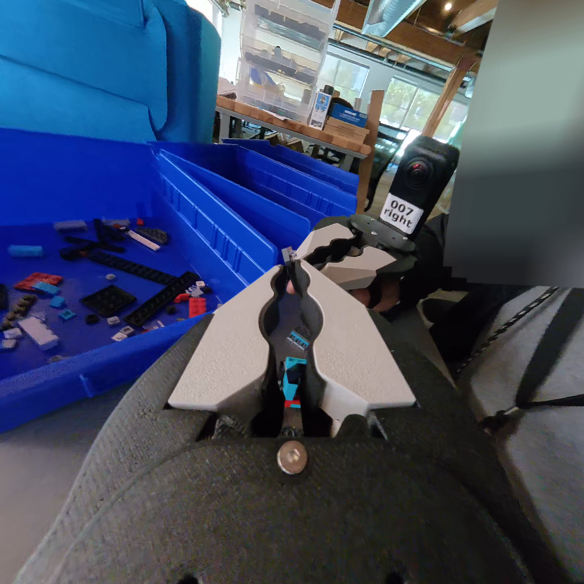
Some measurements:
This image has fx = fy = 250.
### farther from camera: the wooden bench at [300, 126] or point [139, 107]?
The wooden bench at [300, 126] sits farther back.

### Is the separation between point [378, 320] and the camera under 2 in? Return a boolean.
false

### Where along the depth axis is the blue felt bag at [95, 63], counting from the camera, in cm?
Approximately 33.6 cm.

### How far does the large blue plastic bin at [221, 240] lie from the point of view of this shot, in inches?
Somewhere near 10.3 in.

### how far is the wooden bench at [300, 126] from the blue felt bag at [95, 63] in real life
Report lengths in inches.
Roughly 46.2 in in a straight line.

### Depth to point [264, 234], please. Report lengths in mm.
I'd estimate 335 mm.

